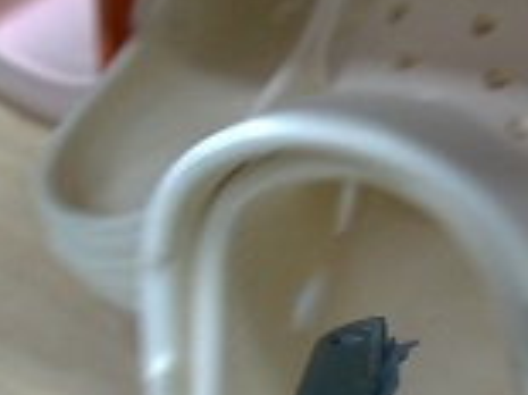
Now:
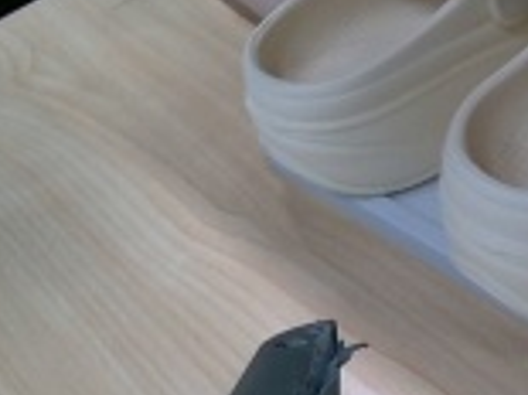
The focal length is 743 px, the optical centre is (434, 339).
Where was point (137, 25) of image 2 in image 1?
out of view
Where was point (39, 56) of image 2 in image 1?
out of view
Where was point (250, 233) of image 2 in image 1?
[94, 388]
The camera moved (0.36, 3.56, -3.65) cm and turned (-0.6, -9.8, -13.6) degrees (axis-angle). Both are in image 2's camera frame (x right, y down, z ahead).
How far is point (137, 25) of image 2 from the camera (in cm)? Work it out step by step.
Match in image 1: out of view, so can't triangulate
Depth by eye ≈ 44.3 cm
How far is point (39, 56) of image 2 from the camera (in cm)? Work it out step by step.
Match in image 1: out of view, so can't triangulate
Depth by eye ≈ 44.5 cm
